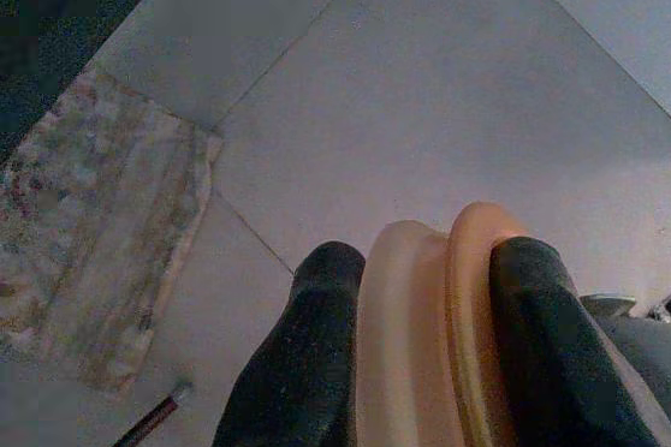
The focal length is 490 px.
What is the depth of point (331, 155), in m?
0.67
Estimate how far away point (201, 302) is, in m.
0.71
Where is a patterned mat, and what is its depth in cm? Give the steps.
Position in the image: (83, 234)
Endpoints: (34, 359), (141, 95)
Apparent size = sqrt((141 - 34)**2 + (359 - 95)**2) = 285 px
Real size ~ 42.6 cm
Distance from the camera = focal length * real size / apparent size = 490 * 42.6 / 285 = 73.2 cm
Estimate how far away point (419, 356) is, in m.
0.07
